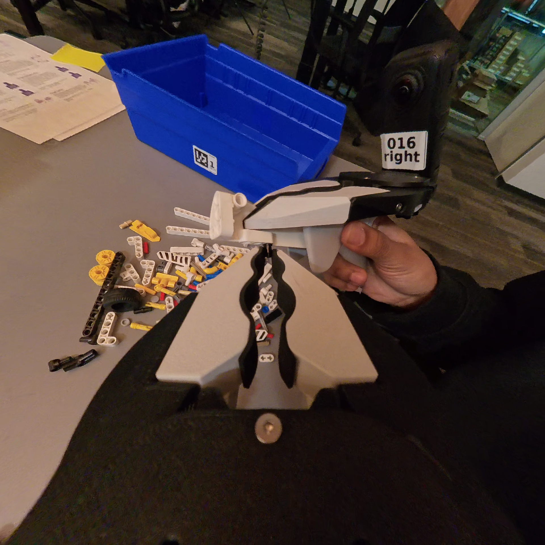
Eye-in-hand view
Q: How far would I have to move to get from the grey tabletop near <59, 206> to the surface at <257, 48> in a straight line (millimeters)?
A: 3259
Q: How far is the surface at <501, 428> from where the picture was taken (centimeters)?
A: 19.2
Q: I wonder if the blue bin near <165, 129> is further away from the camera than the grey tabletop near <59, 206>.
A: yes
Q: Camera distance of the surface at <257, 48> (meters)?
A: 2.509
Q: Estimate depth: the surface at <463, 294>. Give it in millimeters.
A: 231
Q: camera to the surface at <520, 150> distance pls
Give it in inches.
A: 89.9
